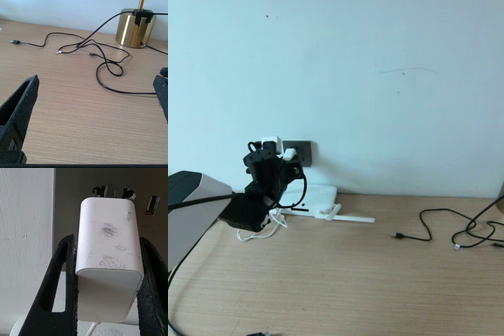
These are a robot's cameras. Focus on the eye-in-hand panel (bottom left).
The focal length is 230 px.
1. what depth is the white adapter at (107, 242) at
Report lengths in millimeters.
About 103 millimeters from the camera.
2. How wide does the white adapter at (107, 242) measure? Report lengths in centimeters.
Looks like 2.8 centimeters.
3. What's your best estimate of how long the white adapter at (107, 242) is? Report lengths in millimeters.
Around 66 millimeters, longest side.
